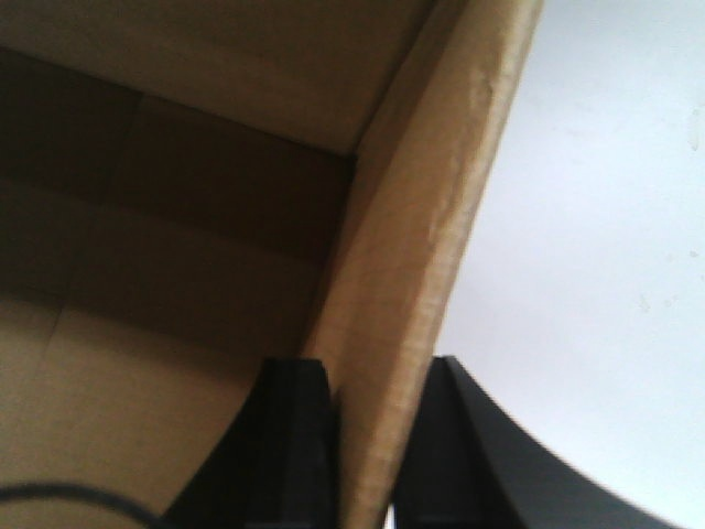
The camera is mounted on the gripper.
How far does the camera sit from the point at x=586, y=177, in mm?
about 376 millimetres

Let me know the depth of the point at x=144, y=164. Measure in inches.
about 13.3 inches

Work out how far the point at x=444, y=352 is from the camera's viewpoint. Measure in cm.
about 35.3 centimetres

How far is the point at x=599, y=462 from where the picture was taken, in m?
about 0.355 metres

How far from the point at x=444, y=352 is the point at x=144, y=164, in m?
about 0.221 metres

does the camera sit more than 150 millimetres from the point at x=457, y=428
no

